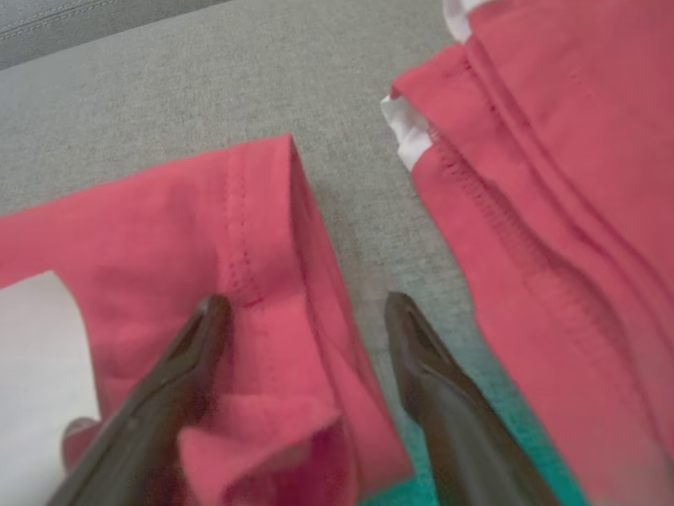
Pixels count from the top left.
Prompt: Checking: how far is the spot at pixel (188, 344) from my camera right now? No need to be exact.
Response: 85 mm

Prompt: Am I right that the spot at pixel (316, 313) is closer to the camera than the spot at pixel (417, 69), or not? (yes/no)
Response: Yes

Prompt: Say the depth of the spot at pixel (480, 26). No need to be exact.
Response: 101 mm

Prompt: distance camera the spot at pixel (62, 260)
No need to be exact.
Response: 96 mm

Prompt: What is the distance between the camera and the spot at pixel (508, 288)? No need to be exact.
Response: 80 mm

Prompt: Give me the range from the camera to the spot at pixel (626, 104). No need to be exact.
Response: 78 mm

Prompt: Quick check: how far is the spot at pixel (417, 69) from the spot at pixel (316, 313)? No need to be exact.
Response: 79 mm

